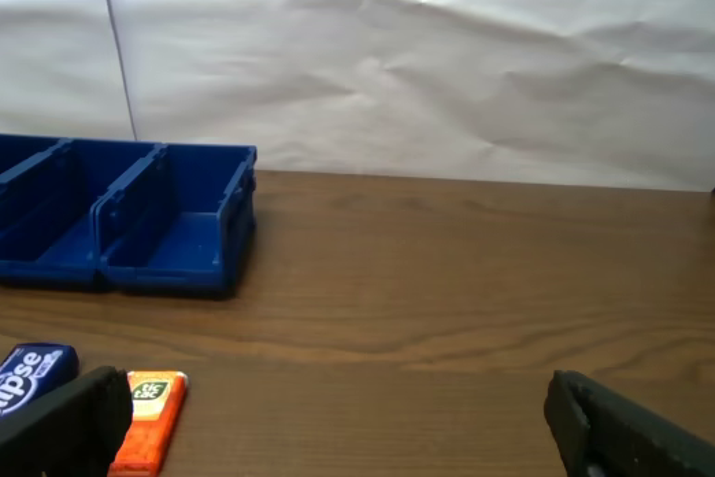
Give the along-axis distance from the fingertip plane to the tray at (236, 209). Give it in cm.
Around 28 centimeters.

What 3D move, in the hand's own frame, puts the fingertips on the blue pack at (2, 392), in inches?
Left: 8 inches / down: 5 inches / forward: 4 inches.

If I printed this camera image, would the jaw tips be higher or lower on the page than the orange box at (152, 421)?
Higher.

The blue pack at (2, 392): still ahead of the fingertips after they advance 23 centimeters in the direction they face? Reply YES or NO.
NO.

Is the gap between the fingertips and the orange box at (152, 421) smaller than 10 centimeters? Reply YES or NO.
NO.

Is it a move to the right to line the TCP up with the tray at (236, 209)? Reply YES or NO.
NO.

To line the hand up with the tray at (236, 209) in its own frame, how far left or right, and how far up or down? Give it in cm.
Left: 10 centimeters / down: 9 centimeters.

